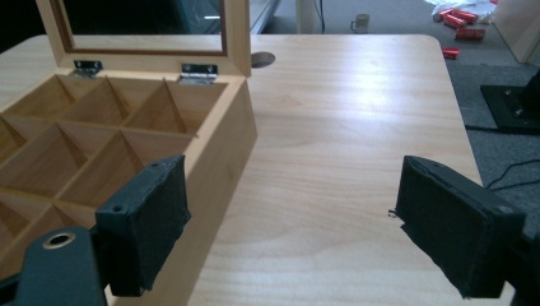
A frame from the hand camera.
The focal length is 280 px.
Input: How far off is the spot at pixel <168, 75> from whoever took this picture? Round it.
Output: 27 cm
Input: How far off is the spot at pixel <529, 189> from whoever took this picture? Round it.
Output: 94 cm
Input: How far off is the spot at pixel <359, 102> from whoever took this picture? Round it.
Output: 32 cm
